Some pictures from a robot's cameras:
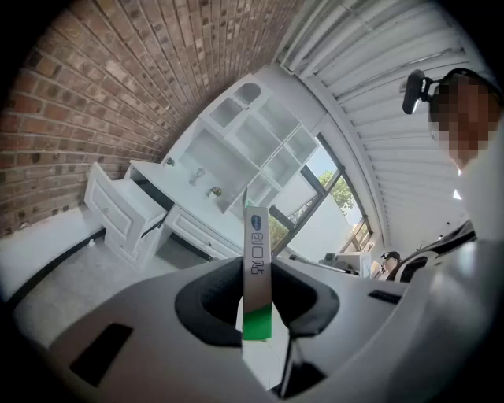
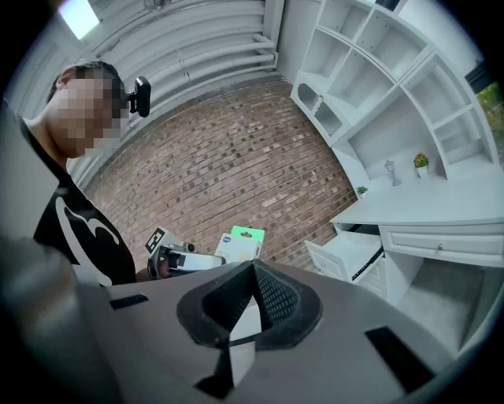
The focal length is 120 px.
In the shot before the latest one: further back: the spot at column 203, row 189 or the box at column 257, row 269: the spot at column 203, row 189
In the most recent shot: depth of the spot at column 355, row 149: 0.86 m
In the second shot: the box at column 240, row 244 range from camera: 0.21 m
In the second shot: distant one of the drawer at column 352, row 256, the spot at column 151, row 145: the spot at column 151, row 145
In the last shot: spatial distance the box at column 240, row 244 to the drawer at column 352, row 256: 0.76 m
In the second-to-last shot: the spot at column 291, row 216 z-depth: 1.93 m
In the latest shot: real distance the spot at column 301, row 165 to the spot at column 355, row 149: 0.57 m
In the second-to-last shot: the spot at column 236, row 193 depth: 1.32 m
